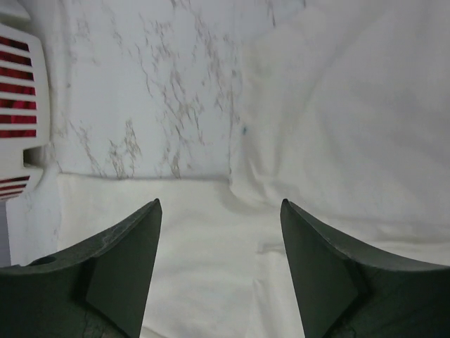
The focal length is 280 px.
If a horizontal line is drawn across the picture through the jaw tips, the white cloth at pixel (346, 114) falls above it.
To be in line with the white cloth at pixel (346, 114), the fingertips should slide 97 mm to the right.
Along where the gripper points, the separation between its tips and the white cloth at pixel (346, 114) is 88 mm.
